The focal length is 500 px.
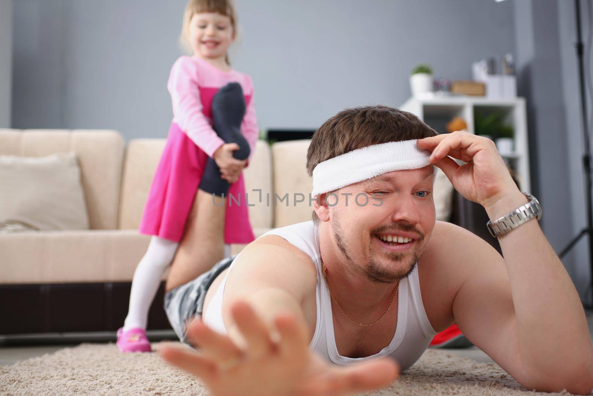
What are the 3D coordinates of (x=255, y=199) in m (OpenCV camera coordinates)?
(-0.25, 0.01, 2.97)

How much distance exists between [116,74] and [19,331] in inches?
99.9

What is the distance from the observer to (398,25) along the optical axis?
14.3 ft

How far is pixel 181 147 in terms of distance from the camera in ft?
5.89

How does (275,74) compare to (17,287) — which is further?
(275,74)

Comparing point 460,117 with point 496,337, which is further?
point 460,117

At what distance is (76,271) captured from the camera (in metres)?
2.07

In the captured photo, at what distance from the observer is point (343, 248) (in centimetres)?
97

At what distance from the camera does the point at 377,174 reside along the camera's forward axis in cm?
92

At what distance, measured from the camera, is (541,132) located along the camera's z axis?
383 centimetres

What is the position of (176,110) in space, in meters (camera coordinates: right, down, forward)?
(-0.43, -0.32, 1.80)

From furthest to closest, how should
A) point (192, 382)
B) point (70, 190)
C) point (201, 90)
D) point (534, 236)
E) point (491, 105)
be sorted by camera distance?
point (491, 105) > point (70, 190) > point (201, 90) > point (192, 382) > point (534, 236)

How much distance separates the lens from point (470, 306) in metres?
1.06

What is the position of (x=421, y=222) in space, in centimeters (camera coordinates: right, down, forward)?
(23, 5, 92)

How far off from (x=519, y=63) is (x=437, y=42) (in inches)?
27.7

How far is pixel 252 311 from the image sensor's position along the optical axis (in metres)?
0.47

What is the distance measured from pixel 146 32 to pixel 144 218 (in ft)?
9.10

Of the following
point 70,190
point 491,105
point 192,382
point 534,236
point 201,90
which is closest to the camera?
point 534,236

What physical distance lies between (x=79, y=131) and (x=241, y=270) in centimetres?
251

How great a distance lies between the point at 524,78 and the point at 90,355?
12.6 feet

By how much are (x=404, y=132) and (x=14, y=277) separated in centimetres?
180

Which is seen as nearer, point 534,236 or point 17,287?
point 534,236

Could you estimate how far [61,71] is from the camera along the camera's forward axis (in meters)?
3.95
